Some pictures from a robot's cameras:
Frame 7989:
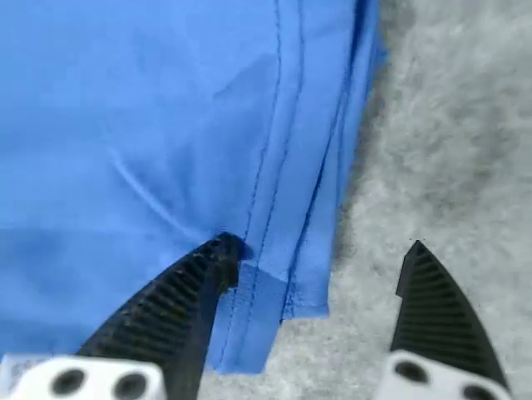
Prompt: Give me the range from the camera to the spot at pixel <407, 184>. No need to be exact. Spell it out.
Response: One hundred nineteen millimetres

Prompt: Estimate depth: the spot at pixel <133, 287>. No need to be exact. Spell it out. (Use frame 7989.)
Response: One hundred thirty-nine millimetres

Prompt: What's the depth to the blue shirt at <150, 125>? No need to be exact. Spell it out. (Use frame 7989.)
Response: One hundred sixteen millimetres

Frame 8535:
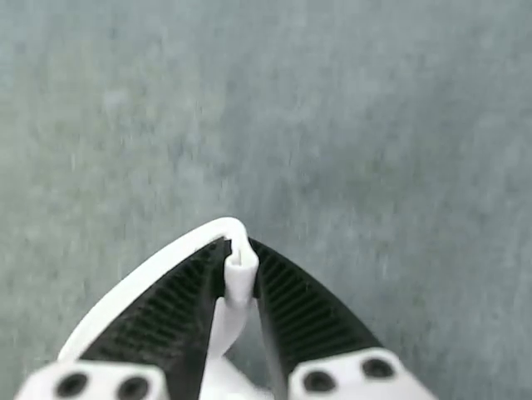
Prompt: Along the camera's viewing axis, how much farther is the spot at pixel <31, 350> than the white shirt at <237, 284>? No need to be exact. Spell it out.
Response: One hundred ten millimetres

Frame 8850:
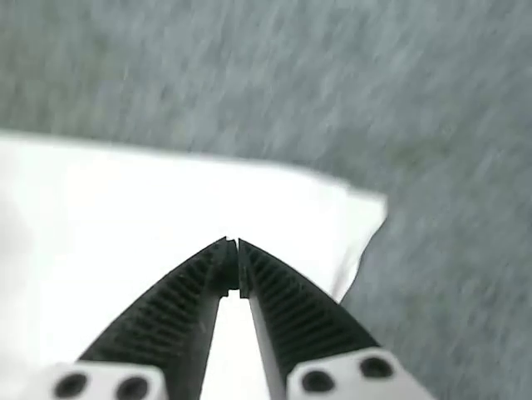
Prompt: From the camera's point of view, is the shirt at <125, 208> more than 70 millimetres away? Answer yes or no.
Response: Yes

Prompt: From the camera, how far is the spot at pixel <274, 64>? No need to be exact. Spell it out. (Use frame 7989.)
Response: One hundred four millimetres

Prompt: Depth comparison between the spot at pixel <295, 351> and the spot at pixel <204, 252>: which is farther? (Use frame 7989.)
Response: The spot at pixel <295, 351>

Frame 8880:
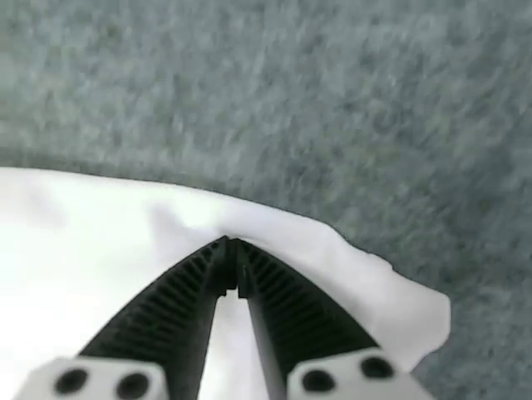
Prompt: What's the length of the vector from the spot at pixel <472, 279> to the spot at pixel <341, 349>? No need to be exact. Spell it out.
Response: Sixty-four millimetres

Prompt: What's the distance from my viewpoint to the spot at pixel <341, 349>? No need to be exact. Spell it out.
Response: Eighty-three millimetres

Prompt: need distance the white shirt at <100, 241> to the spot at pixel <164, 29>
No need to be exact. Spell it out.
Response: Seventy millimetres

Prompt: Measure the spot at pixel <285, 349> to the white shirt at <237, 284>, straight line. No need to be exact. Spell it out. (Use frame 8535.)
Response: Thirty-six millimetres

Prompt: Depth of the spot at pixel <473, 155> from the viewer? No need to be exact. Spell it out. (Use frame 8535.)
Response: Two hundred forty-two millimetres

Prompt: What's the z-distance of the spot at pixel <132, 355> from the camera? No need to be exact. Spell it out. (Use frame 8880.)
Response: Eighty-one millimetres

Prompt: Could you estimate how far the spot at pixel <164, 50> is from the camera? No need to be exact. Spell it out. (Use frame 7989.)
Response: One hundred seven millimetres

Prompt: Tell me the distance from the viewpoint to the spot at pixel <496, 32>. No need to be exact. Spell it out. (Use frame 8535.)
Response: Two hundred fifty millimetres

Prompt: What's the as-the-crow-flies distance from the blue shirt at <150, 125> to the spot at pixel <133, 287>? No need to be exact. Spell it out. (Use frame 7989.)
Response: Sixty-one millimetres

